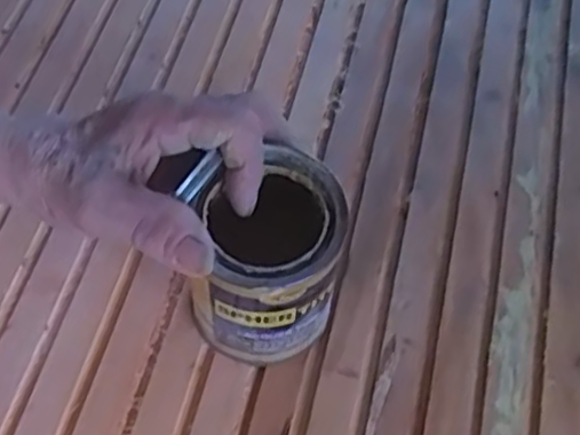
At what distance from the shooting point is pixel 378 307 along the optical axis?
45.2cm

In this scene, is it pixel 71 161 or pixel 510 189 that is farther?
pixel 510 189

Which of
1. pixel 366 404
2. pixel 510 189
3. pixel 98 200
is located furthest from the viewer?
pixel 510 189

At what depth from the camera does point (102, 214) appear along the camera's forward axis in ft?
1.130

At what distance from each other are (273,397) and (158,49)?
29.2 cm

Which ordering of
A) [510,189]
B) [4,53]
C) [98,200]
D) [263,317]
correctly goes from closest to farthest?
[98,200] < [263,317] < [510,189] < [4,53]

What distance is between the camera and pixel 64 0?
59.2cm

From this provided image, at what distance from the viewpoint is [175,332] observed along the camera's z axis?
442 mm

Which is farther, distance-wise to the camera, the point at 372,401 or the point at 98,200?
the point at 372,401

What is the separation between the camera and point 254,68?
0.573 meters

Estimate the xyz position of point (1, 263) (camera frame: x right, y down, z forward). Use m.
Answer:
(-0.186, 0.030, 0.462)

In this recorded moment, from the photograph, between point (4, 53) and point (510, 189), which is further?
point (4, 53)

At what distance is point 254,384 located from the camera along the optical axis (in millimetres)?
430

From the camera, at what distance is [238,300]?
36.2 centimetres

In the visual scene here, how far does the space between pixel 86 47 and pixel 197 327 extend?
0.257 metres

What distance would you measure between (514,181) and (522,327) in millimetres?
109

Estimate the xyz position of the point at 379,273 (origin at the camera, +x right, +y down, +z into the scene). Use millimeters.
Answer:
(56, 35, 459)

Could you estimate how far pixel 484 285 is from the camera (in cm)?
46.7

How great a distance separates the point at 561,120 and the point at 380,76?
13.6cm

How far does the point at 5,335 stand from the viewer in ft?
1.451

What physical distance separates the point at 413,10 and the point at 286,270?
0.352 m

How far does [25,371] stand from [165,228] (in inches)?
6.23

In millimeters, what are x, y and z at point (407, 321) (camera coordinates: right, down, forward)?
(72, 63, 449)
